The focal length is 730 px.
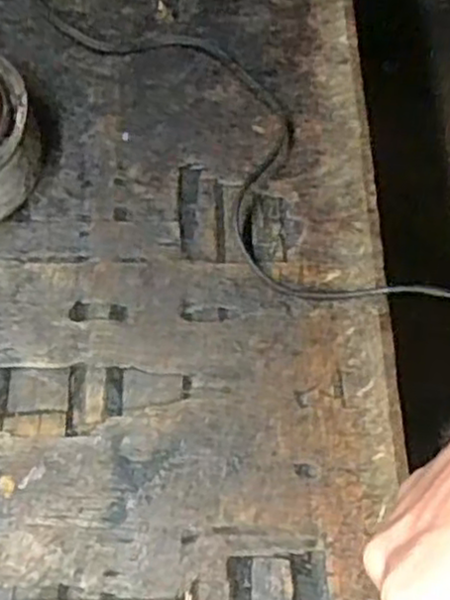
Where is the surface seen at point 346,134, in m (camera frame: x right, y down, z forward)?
(0.071, -0.097, 0.435)

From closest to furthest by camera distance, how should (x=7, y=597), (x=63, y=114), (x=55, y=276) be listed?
(x=7, y=597) → (x=55, y=276) → (x=63, y=114)

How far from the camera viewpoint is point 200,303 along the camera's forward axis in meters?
0.388

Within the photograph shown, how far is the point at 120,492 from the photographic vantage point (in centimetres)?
34.6

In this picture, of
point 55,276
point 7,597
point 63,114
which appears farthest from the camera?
point 63,114

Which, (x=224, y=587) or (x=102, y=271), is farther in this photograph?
(x=102, y=271)

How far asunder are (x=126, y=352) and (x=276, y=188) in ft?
0.419

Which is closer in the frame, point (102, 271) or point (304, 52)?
point (102, 271)

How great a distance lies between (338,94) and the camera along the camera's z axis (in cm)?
44.5

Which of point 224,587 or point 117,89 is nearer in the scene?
point 224,587

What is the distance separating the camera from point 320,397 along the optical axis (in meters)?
0.371

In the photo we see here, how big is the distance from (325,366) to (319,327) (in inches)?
0.84

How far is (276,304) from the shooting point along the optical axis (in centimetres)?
38.8

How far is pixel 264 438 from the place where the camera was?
1.180 ft

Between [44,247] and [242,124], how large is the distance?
0.137 meters

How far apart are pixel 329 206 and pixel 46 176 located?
16.1 cm

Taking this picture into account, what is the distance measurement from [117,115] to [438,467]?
272 millimetres

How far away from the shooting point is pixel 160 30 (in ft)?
1.491

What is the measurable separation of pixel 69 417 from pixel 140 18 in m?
0.257

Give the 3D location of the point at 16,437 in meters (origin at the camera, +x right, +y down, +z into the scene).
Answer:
(-0.103, 0.068, 0.355)

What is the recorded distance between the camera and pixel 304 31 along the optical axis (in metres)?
0.463

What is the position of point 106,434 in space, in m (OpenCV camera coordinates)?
(-0.058, 0.066, 0.357)

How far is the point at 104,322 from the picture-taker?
379 millimetres
